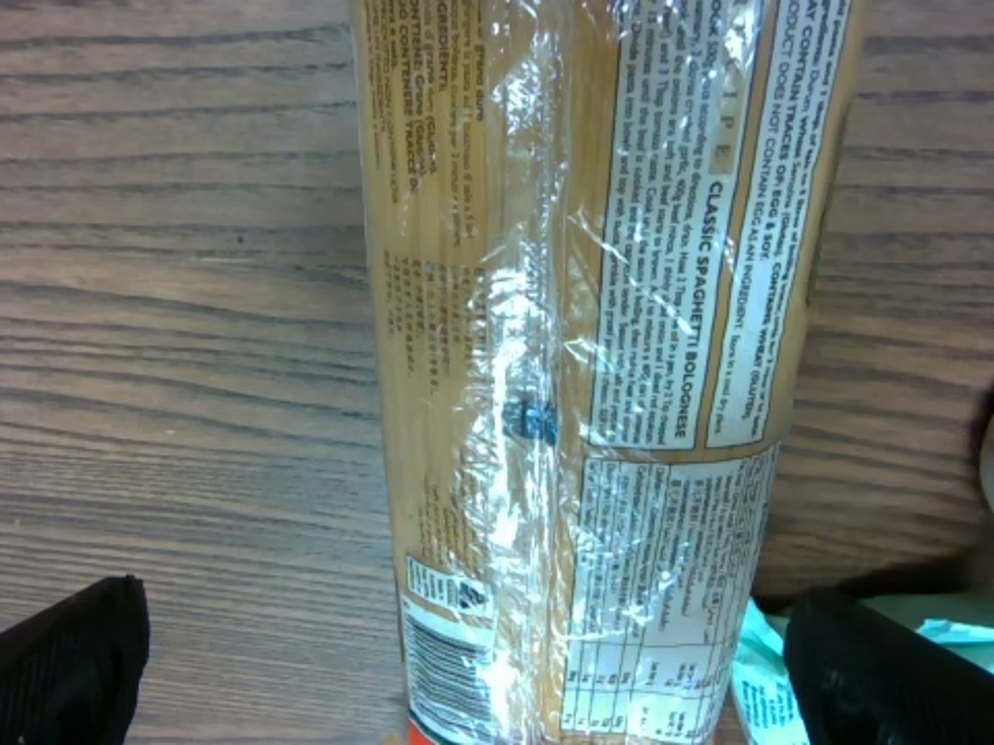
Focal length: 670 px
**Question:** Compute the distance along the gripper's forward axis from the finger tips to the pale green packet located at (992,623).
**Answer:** The pale green packet located at (992,623): 5.4 centimetres.

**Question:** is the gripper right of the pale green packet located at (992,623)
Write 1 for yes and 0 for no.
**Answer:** 0

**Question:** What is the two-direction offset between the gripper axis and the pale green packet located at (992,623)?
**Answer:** Move the gripper 13.1 centimetres right and 5.6 centimetres down.

